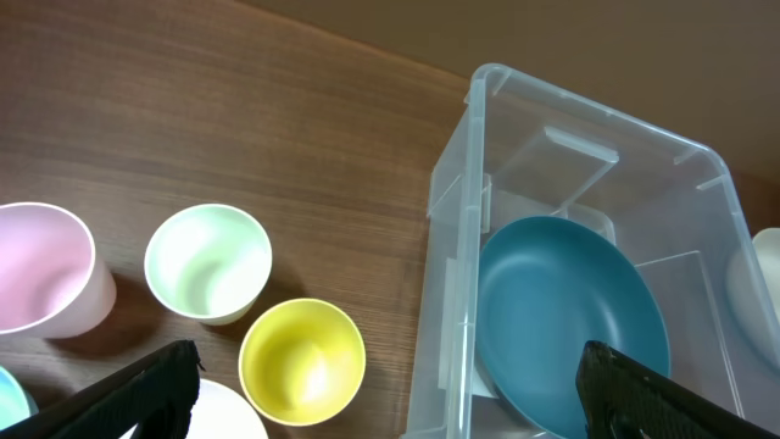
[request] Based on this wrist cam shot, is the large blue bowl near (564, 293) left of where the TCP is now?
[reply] No.
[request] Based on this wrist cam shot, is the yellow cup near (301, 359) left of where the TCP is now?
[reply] Yes.
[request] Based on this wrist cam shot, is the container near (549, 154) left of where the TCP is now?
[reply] No.
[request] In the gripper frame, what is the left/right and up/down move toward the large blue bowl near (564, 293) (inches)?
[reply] Right by 6.9 in / down by 6.6 in.
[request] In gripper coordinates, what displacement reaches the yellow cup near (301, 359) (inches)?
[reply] Left by 2.8 in / down by 6.5 in / forward by 6.4 in.
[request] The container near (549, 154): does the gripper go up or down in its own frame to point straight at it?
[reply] Down.
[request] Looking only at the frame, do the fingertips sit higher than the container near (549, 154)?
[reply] No.
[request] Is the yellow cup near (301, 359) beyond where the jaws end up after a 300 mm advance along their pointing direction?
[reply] No.
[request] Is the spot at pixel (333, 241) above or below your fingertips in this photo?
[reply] Above.
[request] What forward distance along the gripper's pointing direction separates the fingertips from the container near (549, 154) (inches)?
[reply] 12.7 in.
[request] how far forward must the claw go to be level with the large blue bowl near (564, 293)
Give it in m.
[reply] 0.254 m.
